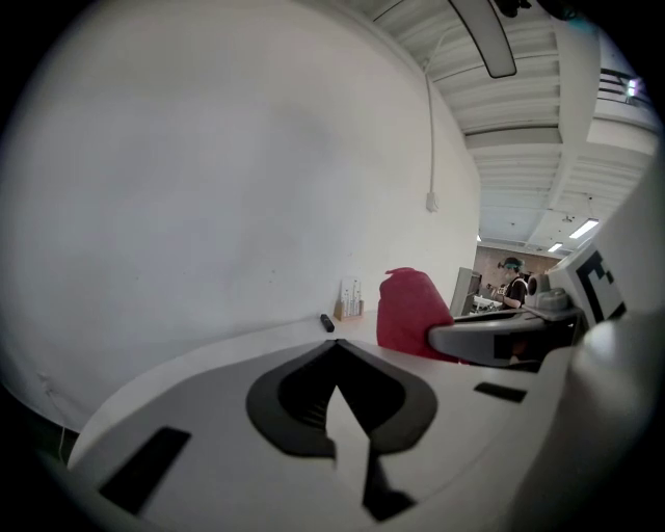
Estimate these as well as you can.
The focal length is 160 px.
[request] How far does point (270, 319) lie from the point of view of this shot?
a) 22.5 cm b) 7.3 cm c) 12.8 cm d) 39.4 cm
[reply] d)
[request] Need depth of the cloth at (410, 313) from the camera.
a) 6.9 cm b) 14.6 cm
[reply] b)
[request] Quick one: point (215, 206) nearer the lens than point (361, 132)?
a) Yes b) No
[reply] a)
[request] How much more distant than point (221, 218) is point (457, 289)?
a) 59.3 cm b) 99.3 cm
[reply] b)
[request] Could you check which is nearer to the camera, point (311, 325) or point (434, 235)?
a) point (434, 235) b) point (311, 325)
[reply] b)
